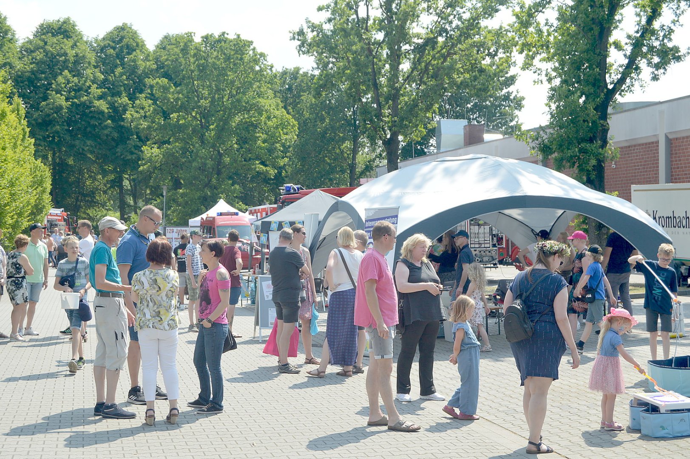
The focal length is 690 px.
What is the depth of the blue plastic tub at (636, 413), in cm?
634.0
